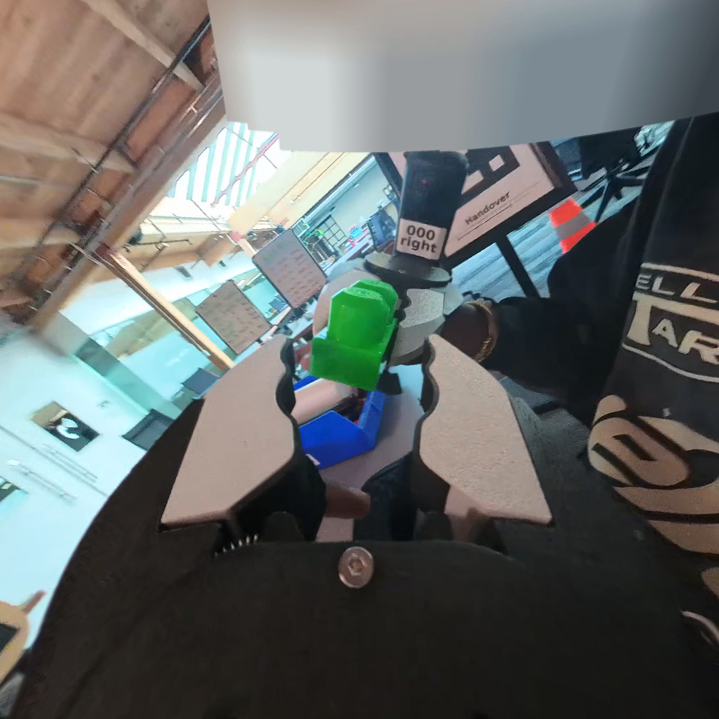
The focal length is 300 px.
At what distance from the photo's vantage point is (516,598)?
0.150ft

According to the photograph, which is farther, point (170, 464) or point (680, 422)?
point (680, 422)

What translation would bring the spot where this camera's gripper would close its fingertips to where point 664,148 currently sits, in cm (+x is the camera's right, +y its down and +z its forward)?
(23.0, -14.9, 8.3)

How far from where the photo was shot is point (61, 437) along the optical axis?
4.208m

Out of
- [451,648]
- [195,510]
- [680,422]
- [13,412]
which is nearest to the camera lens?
[451,648]

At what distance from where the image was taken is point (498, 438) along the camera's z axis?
0.077 metres

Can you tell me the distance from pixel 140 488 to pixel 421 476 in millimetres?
63

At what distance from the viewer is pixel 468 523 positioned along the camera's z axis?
0.064 metres

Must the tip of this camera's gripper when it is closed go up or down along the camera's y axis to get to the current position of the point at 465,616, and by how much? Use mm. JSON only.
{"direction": "down", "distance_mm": 47}

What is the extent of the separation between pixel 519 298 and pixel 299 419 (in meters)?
0.451

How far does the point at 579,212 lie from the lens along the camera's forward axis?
46.60 inches

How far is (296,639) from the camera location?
0.137 ft

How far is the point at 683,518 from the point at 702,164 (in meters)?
0.216

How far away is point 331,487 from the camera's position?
0.204m

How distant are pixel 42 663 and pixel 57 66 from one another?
13.768 feet

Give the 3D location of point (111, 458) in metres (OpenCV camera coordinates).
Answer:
(-3.734, 1.483, 4.534)

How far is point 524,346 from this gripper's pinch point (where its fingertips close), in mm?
257

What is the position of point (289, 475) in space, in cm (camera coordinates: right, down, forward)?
(-1.6, 2.7, 6.9)

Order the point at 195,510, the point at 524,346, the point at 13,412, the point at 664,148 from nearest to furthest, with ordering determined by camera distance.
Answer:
1. the point at 195,510
2. the point at 664,148
3. the point at 524,346
4. the point at 13,412

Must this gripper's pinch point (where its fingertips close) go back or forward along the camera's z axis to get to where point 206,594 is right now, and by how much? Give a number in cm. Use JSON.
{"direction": "back", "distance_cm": 9.7}

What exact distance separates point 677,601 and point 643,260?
0.215 metres

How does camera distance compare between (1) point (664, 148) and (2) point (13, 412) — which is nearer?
(1) point (664, 148)

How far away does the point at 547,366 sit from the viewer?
0.331m

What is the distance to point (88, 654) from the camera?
0.143 feet

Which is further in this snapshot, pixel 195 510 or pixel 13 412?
pixel 13 412

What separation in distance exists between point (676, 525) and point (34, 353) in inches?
263.00

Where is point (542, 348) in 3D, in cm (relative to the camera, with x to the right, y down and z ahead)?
(19.9, -1.2, 32.8)
